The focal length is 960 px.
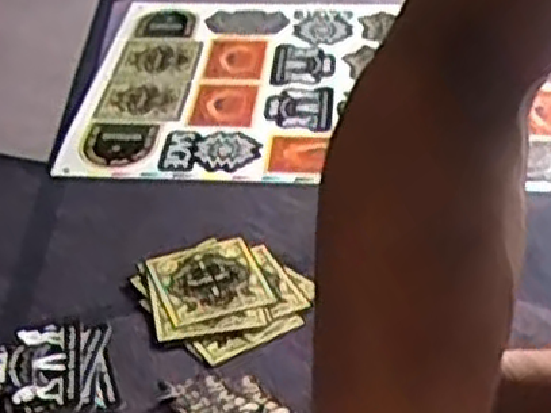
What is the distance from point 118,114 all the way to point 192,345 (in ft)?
0.941

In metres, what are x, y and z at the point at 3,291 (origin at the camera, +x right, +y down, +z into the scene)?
(-0.175, 0.055, 0.609)

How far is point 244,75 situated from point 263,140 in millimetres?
117

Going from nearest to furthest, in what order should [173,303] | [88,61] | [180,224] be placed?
[173,303]
[180,224]
[88,61]

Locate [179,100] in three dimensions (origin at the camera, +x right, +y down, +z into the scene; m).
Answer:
(-0.081, -0.087, 0.811)

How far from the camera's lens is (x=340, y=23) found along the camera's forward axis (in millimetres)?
914

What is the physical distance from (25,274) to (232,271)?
5.39 inches

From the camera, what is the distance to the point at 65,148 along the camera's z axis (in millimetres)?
737

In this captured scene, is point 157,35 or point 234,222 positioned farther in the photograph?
point 157,35

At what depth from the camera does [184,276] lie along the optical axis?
2.010 feet

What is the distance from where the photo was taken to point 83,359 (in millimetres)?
554

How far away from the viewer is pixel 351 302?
33.4 cm

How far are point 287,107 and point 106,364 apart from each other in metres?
0.319

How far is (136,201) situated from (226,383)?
0.658 ft

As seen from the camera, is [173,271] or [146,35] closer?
[173,271]

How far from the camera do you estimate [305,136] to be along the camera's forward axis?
757 mm

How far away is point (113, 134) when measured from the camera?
30.06 inches

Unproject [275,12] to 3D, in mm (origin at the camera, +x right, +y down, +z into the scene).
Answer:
(-1, -184, 942)

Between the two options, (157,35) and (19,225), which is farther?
(157,35)

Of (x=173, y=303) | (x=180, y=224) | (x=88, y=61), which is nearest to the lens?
(x=173, y=303)

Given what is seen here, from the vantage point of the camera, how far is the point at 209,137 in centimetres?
75.7

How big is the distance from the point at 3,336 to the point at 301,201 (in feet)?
0.753

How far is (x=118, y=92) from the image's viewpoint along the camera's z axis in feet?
2.696
